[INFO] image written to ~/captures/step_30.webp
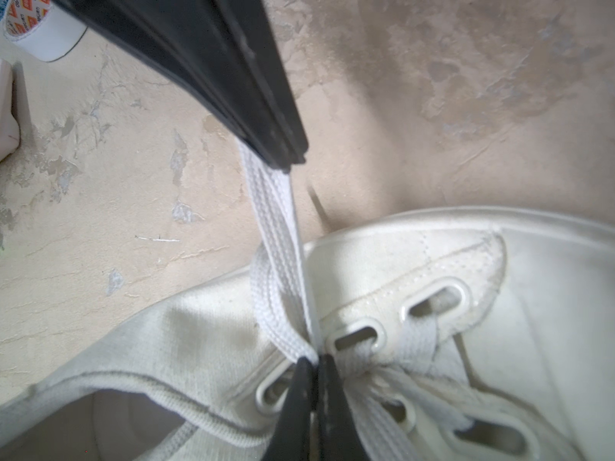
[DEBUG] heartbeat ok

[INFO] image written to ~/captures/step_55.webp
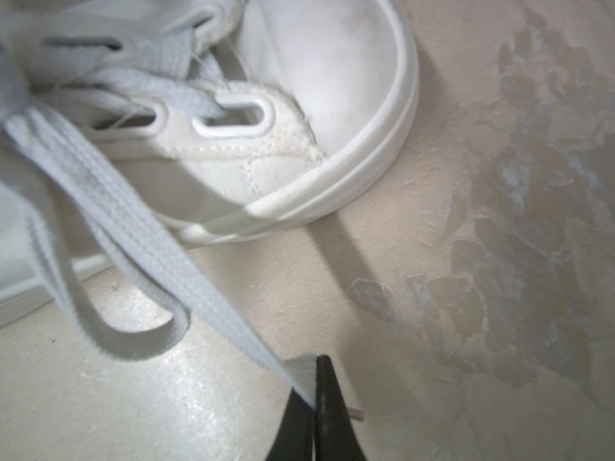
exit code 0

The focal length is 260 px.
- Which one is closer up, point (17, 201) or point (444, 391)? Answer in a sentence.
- In the comparison between point (17, 201) and point (444, 391), the closer to the camera is point (17, 201).
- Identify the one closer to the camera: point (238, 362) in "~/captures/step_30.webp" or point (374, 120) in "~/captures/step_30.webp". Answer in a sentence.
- Looking at point (238, 362) in "~/captures/step_30.webp" and point (374, 120) in "~/captures/step_30.webp", the camera sits closer to point (238, 362) in "~/captures/step_30.webp".
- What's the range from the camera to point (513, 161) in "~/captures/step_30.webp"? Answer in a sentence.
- Seen from the camera, point (513, 161) in "~/captures/step_30.webp" lies at a depth of 121 mm.
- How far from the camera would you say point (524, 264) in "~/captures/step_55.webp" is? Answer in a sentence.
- Seen from the camera, point (524, 264) in "~/captures/step_55.webp" lies at a depth of 122 mm.
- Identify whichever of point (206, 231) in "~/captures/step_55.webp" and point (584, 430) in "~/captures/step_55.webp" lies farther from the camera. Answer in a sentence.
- Of point (206, 231) in "~/captures/step_55.webp" and point (584, 430) in "~/captures/step_55.webp", the more remote from the camera is point (584, 430) in "~/captures/step_55.webp".
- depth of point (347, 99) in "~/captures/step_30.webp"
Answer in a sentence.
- The estimated depth of point (347, 99) in "~/captures/step_30.webp" from the camera is 154 mm.
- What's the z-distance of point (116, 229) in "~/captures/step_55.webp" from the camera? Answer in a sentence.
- The photo places point (116, 229) in "~/captures/step_55.webp" at a depth of 67 mm.
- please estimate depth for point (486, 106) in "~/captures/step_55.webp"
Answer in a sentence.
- Along the camera's viewing axis, point (486, 106) in "~/captures/step_55.webp" is 129 mm out.
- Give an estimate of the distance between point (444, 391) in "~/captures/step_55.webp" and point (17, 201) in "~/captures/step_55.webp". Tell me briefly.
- Point (444, 391) in "~/captures/step_55.webp" and point (17, 201) in "~/captures/step_55.webp" are 161 mm apart.
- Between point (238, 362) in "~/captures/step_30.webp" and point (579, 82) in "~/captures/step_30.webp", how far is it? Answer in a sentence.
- Point (238, 362) in "~/captures/step_30.webp" lies at a distance from point (579, 82) in "~/captures/step_30.webp" of about 189 mm.
